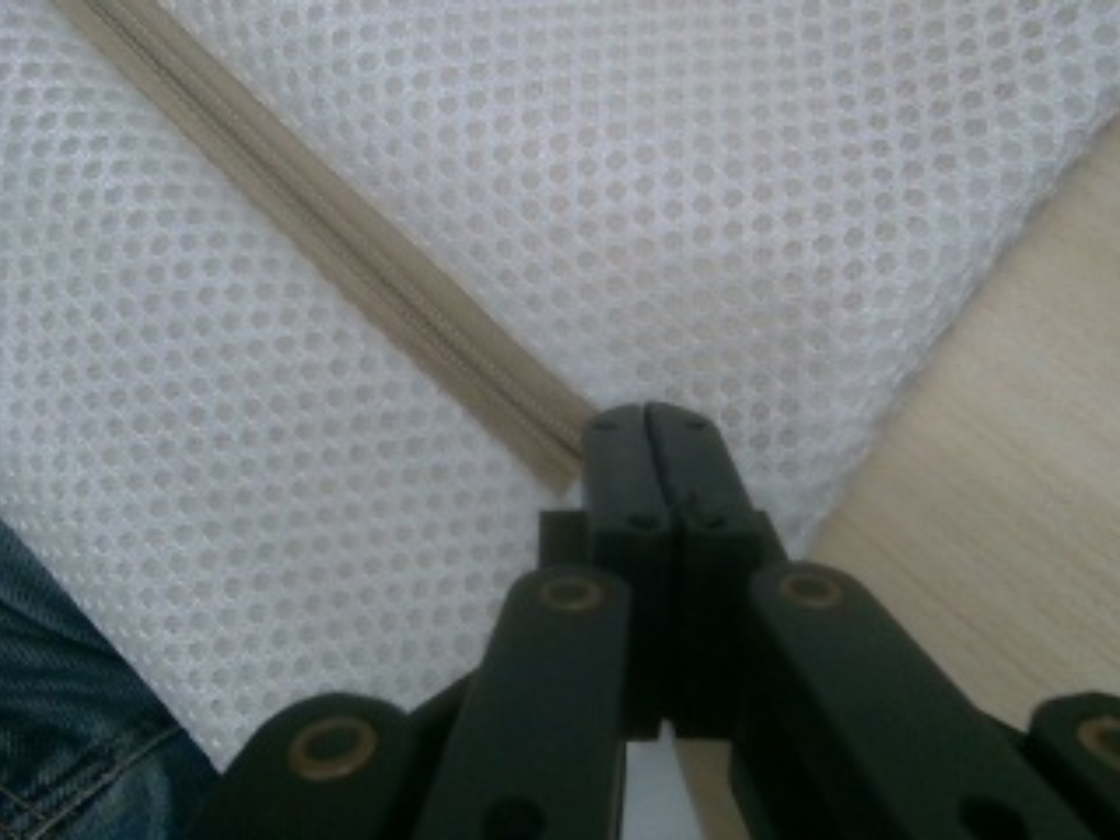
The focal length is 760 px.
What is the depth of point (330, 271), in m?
0.100
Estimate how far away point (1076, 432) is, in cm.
10.1
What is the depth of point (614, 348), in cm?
9.3
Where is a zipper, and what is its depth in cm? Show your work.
Location: (358, 264)
Edges: (303, 249), (356, 194)
Apparent size = √((356 - 303)² + (249 - 194)²) = 76 px
Actual size ≈ 1.0 cm
Depth = focal length × actual size / apparent size = 760 × 1.0 / 76 = 10.0 cm
